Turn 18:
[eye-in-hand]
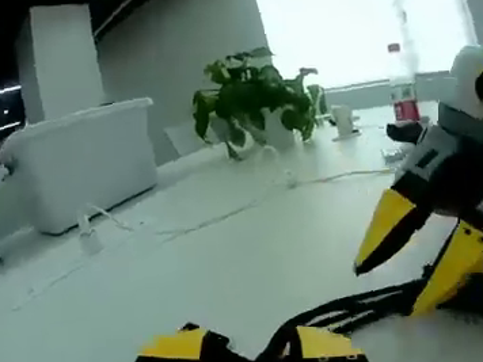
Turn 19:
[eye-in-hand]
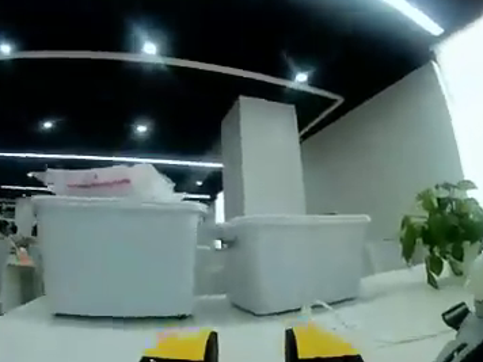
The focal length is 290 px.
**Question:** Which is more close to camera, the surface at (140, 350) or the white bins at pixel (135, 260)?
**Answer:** surface at (140, 350)

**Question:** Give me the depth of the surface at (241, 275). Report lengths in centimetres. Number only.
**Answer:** 70.2

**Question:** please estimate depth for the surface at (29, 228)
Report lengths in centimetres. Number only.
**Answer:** 512.9

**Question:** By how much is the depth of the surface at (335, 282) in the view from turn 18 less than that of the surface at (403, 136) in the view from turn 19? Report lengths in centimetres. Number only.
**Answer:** 257.7

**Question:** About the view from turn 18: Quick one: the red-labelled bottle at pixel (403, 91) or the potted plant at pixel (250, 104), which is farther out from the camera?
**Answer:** potted plant

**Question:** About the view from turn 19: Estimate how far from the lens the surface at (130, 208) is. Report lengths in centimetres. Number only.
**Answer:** 60.0

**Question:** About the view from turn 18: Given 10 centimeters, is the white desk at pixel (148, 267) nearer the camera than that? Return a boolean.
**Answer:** False

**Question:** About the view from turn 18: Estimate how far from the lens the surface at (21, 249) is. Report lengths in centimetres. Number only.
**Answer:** 51.4

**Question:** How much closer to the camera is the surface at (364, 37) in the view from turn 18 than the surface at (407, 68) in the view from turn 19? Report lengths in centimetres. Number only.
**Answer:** 74.5

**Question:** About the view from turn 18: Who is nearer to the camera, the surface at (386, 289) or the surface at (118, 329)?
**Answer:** surface at (386, 289)

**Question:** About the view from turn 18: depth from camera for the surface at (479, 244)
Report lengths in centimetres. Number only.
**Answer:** 10.1

